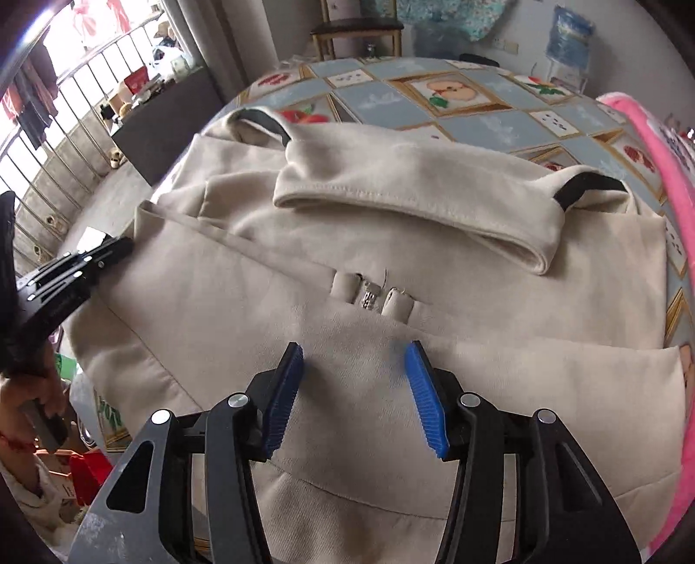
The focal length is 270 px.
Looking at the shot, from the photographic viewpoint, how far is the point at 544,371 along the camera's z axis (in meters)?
0.107

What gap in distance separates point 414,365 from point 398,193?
8.9 cm

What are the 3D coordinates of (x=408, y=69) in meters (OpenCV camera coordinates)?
(0.078, -0.307, 0.285)

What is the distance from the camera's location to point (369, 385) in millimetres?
116

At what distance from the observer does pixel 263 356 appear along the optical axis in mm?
127

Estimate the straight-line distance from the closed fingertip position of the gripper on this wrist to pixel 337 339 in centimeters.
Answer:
1.4

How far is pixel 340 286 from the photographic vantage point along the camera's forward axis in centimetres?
13.8

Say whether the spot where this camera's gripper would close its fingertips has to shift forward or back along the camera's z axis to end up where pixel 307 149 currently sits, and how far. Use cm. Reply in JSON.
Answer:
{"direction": "forward", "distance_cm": 3.1}

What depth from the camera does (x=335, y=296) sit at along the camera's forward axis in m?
0.137

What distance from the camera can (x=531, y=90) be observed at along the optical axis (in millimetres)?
250

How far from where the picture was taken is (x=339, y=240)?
0.152m

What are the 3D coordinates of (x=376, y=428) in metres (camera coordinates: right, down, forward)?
(0.010, 0.065, 0.108)

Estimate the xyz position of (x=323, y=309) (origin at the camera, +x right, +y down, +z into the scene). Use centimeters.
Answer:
(-1.5, 1.3, 13.3)

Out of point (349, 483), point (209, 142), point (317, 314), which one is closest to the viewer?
point (349, 483)

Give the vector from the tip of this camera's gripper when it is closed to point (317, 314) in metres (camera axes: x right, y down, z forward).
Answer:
(-0.019, -0.022, 0.003)

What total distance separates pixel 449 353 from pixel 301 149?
0.152 meters

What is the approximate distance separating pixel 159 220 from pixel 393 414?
22.7 cm

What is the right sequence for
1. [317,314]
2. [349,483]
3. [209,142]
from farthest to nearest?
[209,142]
[317,314]
[349,483]

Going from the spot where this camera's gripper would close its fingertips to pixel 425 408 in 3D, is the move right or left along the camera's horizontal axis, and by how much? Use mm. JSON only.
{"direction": "right", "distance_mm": 24}

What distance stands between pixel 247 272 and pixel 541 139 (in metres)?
0.304

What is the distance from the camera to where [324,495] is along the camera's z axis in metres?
0.093

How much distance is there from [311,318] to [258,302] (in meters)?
0.033

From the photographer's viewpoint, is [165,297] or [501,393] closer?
[501,393]

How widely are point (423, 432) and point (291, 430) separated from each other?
61 mm

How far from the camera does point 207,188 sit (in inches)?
6.77

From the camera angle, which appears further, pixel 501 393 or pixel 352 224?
pixel 352 224

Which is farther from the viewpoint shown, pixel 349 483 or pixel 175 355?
pixel 175 355
